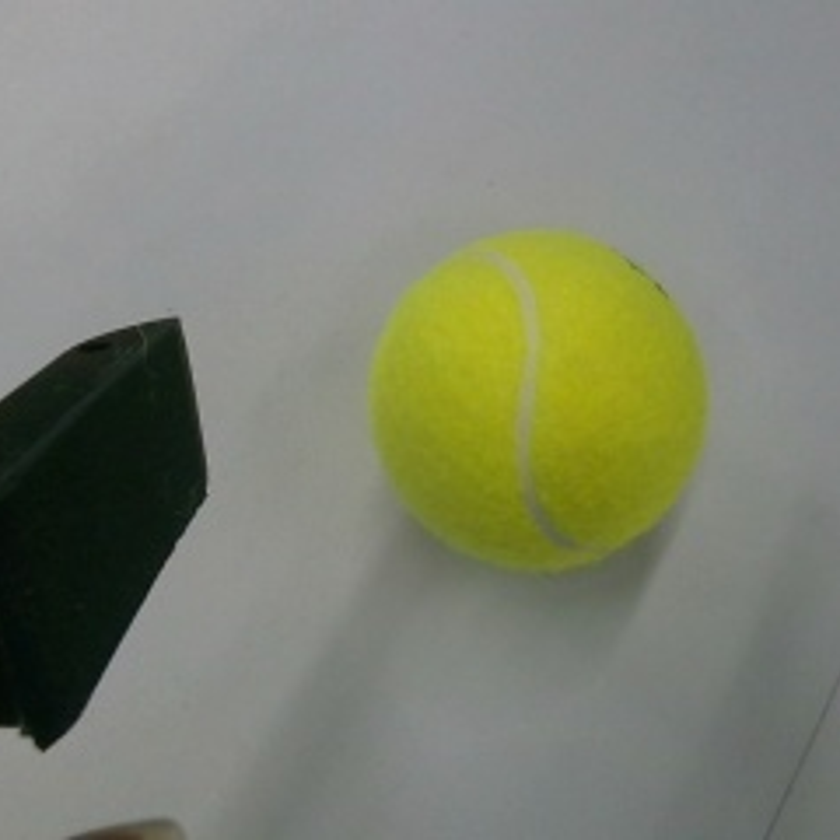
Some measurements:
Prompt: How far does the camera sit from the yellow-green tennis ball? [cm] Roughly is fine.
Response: It's about 12 centimeters away.

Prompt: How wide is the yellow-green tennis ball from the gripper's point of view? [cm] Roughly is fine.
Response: Probably around 6 centimeters.

